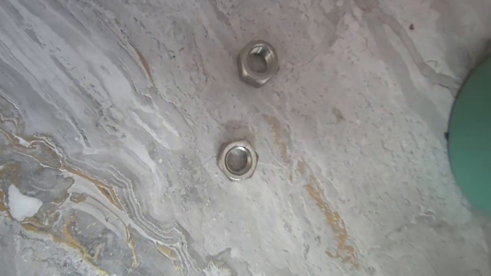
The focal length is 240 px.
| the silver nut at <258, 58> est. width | 3 centimetres |
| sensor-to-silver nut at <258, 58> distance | 16 centimetres |
